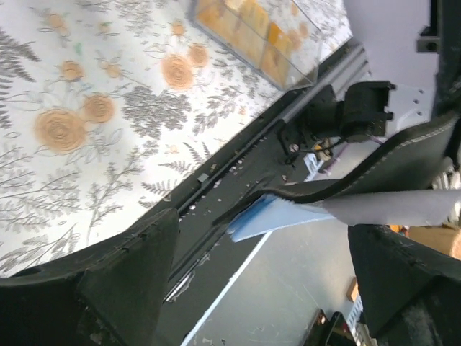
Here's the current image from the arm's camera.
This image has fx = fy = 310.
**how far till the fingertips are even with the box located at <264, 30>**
39.6 cm along the approach axis.

